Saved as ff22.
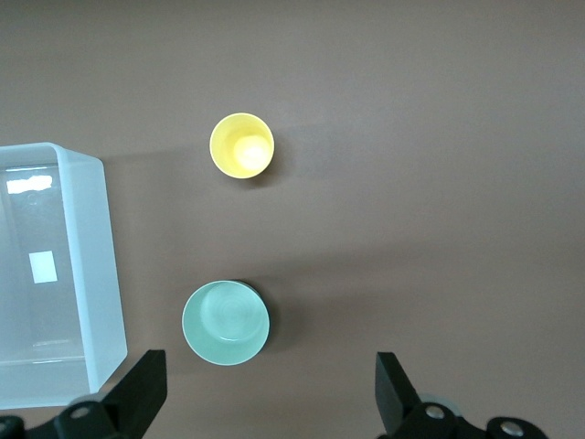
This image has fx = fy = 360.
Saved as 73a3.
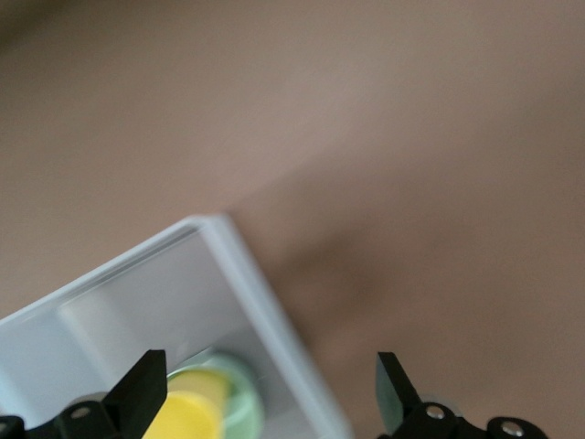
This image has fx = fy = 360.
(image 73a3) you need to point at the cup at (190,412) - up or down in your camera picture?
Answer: down
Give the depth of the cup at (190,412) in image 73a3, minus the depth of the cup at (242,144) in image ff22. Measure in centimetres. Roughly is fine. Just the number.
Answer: -20
